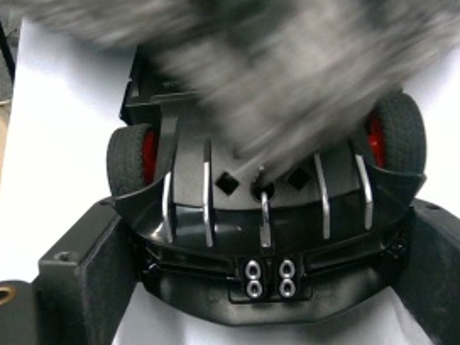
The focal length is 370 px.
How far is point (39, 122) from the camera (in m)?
0.136
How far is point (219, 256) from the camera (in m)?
0.073
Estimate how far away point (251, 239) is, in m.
0.072
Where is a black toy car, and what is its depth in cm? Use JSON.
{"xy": [274, 252], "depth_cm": 7.1}
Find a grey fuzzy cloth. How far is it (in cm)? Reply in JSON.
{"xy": [293, 53], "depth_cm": 5.8}
